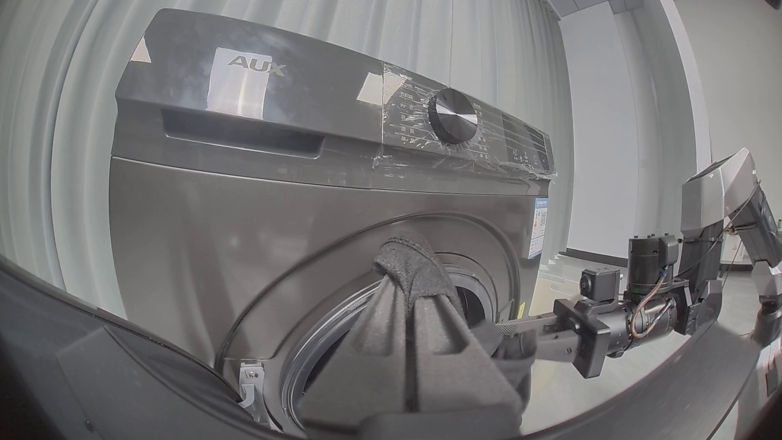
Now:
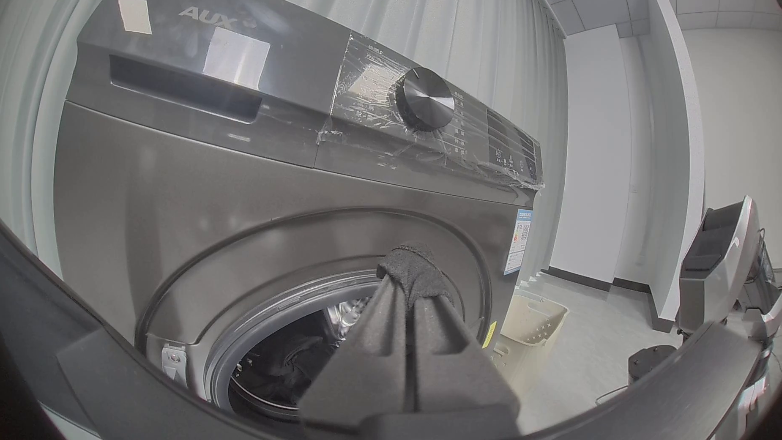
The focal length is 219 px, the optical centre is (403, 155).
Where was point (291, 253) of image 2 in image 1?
[357, 262]
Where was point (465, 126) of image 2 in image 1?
[486, 132]
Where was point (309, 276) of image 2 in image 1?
[372, 280]
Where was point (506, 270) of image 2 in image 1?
[529, 255]
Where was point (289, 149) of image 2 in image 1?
[351, 176]
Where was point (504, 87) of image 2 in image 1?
[506, 77]
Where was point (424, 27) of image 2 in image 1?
[423, 28]
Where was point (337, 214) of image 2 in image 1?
[392, 223]
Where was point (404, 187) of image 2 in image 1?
[443, 193]
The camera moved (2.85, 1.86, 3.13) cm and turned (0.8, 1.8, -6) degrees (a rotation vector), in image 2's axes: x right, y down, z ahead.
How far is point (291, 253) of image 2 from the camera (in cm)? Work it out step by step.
Same point in image 1: (357, 262)
Lens distortion: too large to triangulate
Depth ≈ 14.8 cm
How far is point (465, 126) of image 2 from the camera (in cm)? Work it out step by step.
Same point in image 1: (486, 132)
Lens distortion: small
With the camera's turn undone = (486, 132) rotated by (-0.8, -1.8, 6) degrees = (480, 144)
Parallax in y = 144 - 126 = 18 px
Pixels from centre = 144 - 155 = -11 px
Depth = (focal length × move down - pixels from centre × move ahead) / parallax = (219 × 1.86 - (-11) × 3.13) / 18 = (407.34 - (-34.43)) / 18 = 441.77 / 18 = 24.5 cm
